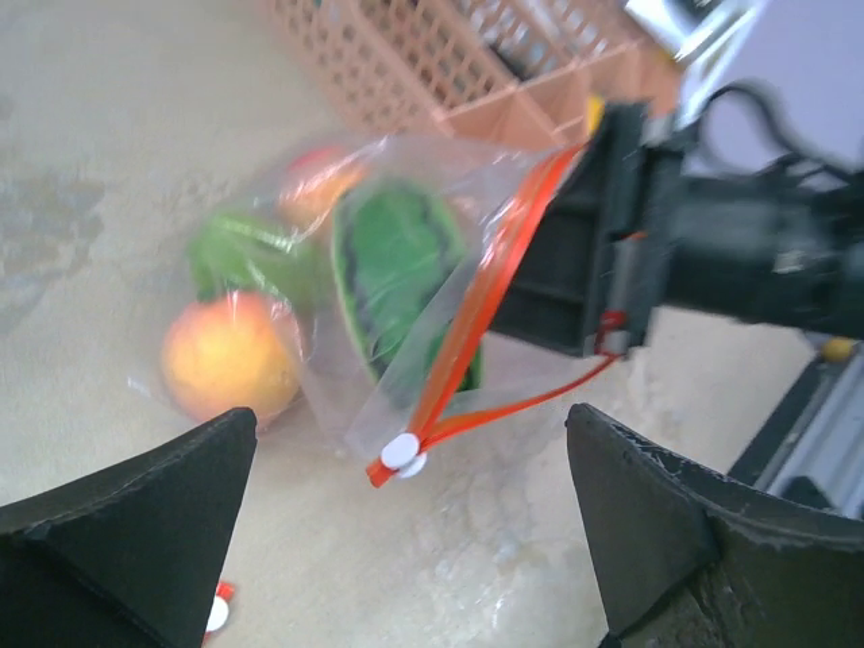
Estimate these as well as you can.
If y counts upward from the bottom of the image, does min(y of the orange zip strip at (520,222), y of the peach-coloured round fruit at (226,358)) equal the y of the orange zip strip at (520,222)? no
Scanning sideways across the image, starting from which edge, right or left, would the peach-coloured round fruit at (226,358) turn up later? right
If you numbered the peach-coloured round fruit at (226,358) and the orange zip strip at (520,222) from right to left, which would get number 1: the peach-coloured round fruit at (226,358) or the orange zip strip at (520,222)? the orange zip strip
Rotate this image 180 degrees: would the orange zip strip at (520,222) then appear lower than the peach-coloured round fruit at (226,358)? yes
